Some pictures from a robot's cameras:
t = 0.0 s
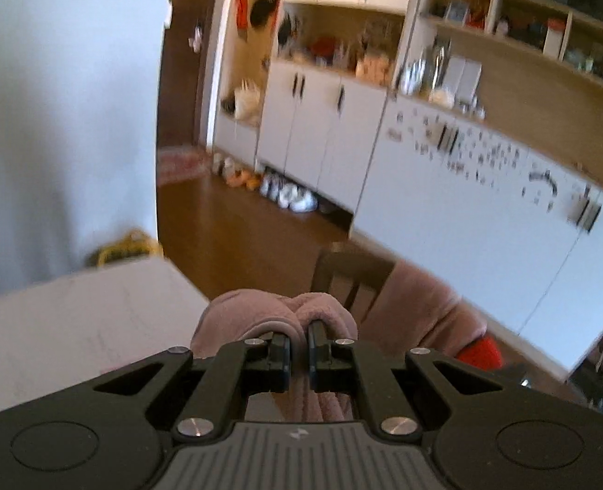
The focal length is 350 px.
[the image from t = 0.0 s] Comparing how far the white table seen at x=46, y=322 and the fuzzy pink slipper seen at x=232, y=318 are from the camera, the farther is the white table.
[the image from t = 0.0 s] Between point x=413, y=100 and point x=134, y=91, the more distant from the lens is point x=413, y=100.
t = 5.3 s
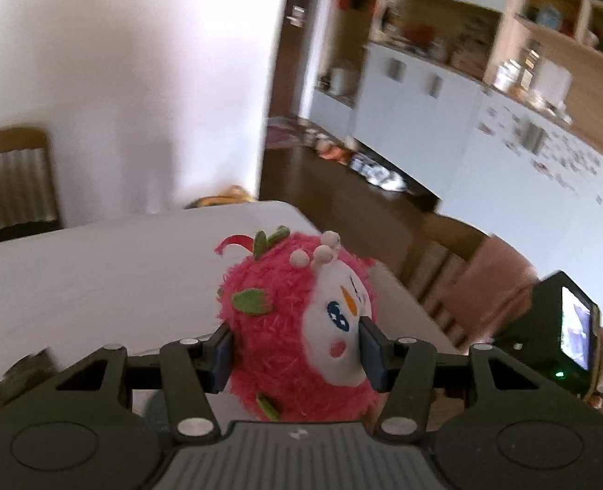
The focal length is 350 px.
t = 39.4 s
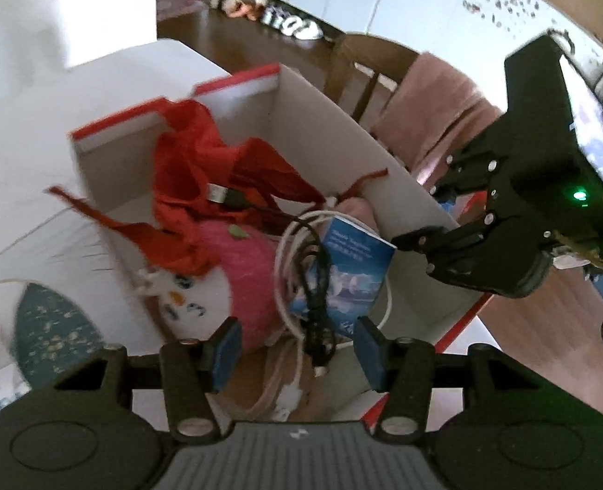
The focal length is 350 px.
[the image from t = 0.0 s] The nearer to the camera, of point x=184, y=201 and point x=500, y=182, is point x=500, y=182.
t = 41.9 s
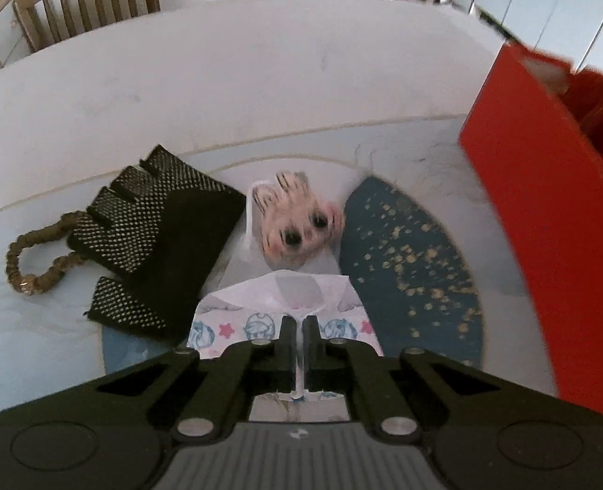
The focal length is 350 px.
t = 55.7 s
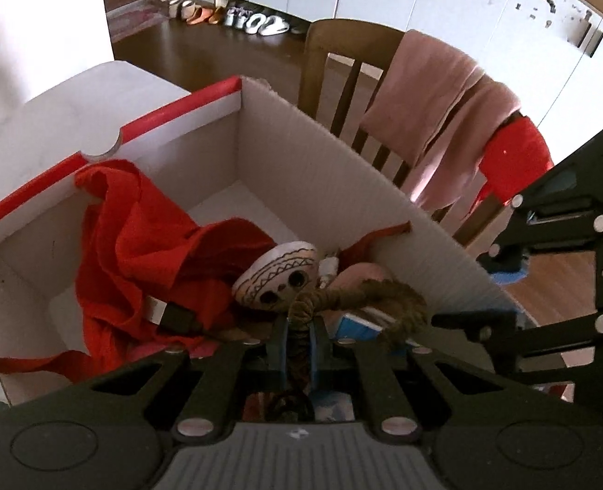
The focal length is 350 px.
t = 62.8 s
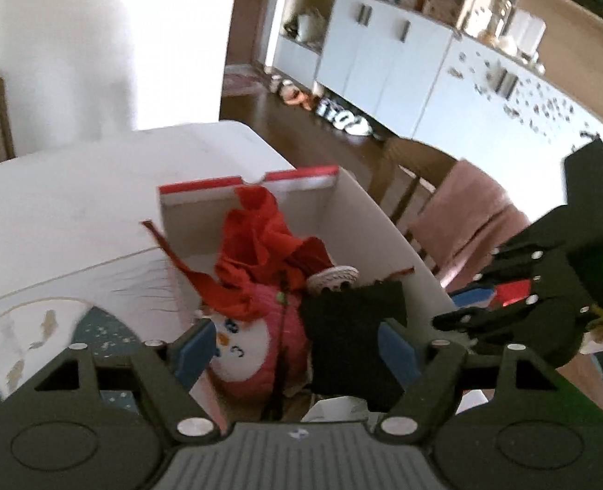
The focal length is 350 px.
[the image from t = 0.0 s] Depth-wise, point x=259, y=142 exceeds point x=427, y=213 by 2.6 ft.
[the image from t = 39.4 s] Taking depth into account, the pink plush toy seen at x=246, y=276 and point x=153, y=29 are 4.2 ft apart.
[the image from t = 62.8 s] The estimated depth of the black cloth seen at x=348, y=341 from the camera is 0.9 ft.
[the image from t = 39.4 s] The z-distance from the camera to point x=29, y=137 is 1.1 ft.
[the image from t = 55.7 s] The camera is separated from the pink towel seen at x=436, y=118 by 1.5 ft.
